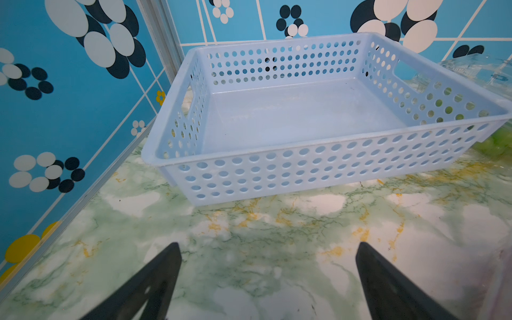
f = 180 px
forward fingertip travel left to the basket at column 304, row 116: 0.238 m
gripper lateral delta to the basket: Right by 0.069 m
